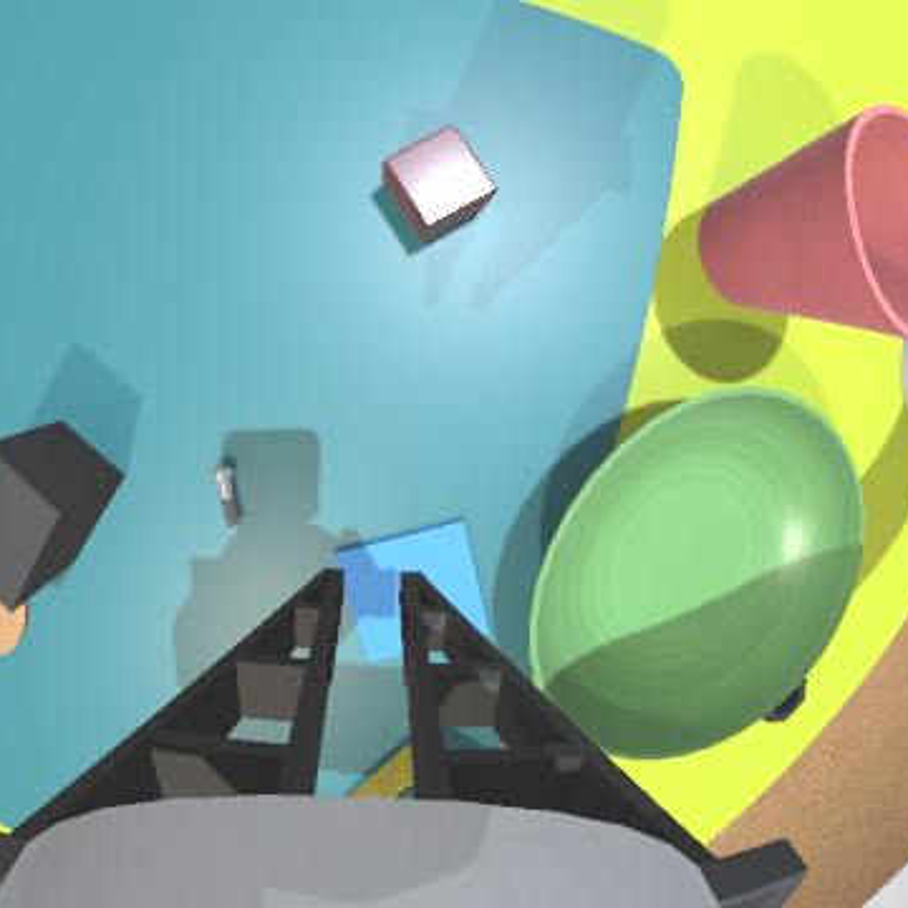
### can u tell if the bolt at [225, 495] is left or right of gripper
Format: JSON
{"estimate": "left"}

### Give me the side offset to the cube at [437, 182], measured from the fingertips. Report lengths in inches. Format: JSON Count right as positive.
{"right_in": 0.9}

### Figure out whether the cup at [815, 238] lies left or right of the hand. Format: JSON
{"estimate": "right"}

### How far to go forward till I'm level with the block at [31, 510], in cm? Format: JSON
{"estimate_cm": 5.5}

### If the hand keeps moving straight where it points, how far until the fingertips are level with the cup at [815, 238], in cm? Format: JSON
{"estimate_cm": 2.3}

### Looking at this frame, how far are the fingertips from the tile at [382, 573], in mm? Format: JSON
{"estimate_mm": 120}

